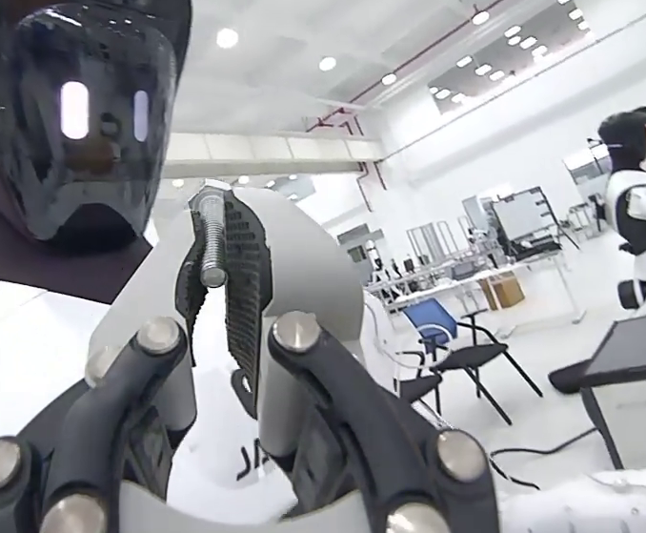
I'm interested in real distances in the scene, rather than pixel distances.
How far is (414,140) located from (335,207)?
59.70 inches

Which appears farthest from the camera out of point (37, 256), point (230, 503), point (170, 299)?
point (37, 256)

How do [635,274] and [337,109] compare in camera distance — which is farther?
[337,109]

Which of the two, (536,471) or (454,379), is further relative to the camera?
(454,379)

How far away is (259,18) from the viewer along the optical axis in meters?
4.589

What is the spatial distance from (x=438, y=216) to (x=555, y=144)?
65.17 inches

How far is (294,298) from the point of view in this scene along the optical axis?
0.098 m

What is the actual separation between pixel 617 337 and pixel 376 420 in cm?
107.0

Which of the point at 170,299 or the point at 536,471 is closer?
the point at 170,299

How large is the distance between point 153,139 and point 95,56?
75mm

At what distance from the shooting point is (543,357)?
3.685 metres

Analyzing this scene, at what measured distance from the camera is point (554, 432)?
8.222 ft

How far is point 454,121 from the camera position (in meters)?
6.463

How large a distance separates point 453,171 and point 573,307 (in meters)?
2.675

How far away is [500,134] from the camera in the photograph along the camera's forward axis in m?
6.146

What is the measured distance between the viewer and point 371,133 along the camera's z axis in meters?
7.239

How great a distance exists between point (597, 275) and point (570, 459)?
2.918m

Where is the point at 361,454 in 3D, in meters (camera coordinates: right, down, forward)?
(0.005, 0.028, 0.073)

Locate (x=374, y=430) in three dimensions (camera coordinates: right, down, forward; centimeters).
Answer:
(0.7, 2.6, 7.5)

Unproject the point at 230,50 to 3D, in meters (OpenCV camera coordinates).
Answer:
(-1.073, -2.410, 4.847)

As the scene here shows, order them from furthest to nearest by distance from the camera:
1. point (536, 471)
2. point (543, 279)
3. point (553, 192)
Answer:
1. point (553, 192)
2. point (543, 279)
3. point (536, 471)

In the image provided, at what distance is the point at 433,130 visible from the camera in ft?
21.808

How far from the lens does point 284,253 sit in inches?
4.00
